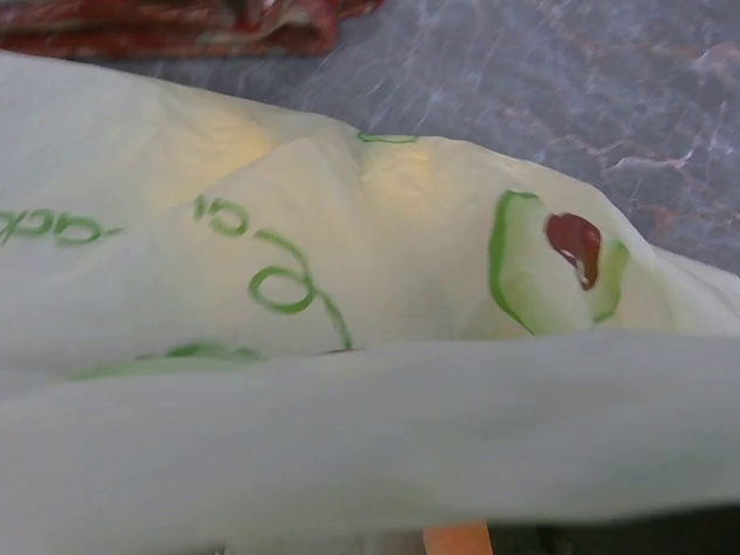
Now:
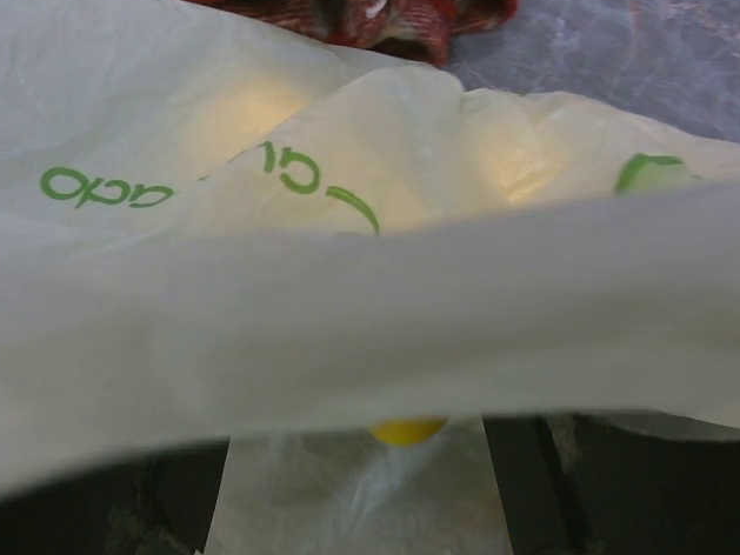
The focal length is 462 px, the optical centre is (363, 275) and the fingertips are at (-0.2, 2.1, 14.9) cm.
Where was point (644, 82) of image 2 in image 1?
[491, 49]
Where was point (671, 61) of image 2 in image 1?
[509, 30]
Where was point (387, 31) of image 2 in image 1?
[284, 16]
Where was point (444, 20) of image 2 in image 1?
[330, 5]
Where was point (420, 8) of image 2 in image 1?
out of view
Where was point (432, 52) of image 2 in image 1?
[322, 35]
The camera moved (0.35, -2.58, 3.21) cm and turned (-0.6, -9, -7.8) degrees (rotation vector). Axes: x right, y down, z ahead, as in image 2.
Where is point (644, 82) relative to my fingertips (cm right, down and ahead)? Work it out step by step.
Same point in image 1: (491, 49)
Lens distortion: small
Corrected for the turn = (491, 49) rotated by (0.6, 9, 7.8) degrees = (607, 54)
Shift in x = 607 − 644 = -37 px
Pixels from centre = 607 − 363 = 244 px
Depth = (focal length × move right − pixels from centre × move ahead) / shift = (462 × 0.35 − 244 × 3.21) / (-37) = (161.7 − 783.24) / (-37) = -621.54 / (-37) = 16.8 cm
Right of the camera ≈ 10.4 cm
Down from the camera ≈ -7.1 cm
From the fingertips = (right, down, depth) − fingertips = (10.4, -7.1, 16.8) − (-0.2, 2.1, 14.9) = (10.6, -9.2, 1.9) cm
Between the fingers? no
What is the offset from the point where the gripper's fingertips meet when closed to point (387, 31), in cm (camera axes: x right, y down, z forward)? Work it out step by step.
Same point in image 1: (284, 16)
Lens distortion: small
Corrected for the turn = (284, 16) rotated by (0.6, 9, 7.8) degrees = (393, 8)
Shift in y = 8 − 31 = -23 px
Pixels from centre = 8 − 275 = -267 px
Depth = (focal length × move down − pixels from centre × move ahead) / shift = (462 × (-2.58) − (-267) × 3.21) / (-23) = (-1191.96 − (-857.07)) / (-23) = -334.89 / (-23) = 14.6 cm
Right of the camera = (x − centre x) × depth / focal length = (387 − 363) × 14.6 / 462 = 0.8 cm
Down from the camera = (y − centre y) × depth / focal length = (31 − 275) × 14.6 / 462 = -7.7 cm
From the fingertips = (right, down, depth) − fingertips = (0.8, -7.7, 14.6) − (-0.2, 2.1, 14.9) = (1.0, -9.8, -0.3) cm
Between the fingers? no
